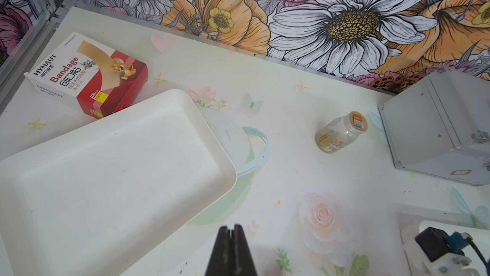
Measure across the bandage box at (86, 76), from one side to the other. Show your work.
Physical size ≈ 10.7 cm
Edges: (73, 105), (102, 44)
Size in the image = √((102 − 73)² + (105 − 44)²) = 68 px
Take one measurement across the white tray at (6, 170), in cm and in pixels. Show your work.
Physical size ≈ 18.9 cm
Edges: (82, 126), (138, 260)
Size in the image = √((138 − 82)² + (260 − 126)²) = 145 px
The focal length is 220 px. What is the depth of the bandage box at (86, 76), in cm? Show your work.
Depth = focal length × physical size / size in the image = 220 × 10.7 / 68 = 34.6 cm
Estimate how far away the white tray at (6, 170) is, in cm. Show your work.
Depth = focal length × physical size / size in the image = 220 × 18.9 / 145 = 28.7 cm
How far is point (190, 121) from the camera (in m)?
0.397
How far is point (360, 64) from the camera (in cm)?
57.0
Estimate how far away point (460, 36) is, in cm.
47.9
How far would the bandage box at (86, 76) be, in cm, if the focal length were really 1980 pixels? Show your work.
Depth = focal length × physical size / size in the image = 1980 × 10.7 / 68 = 311.6 cm
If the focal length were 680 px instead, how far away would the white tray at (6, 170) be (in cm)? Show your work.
Depth = focal length × physical size / size in the image = 680 × 18.9 / 145 = 88.6 cm
